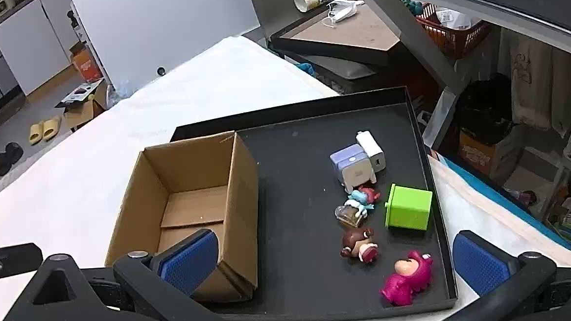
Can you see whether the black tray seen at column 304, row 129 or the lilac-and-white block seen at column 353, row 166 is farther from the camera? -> the black tray
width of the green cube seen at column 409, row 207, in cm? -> 5.4 cm
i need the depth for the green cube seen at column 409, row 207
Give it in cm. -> 40.8 cm
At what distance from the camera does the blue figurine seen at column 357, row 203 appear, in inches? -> 18.0 in
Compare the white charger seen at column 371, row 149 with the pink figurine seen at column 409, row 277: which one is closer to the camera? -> the pink figurine
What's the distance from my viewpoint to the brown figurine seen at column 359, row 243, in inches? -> 16.2 in
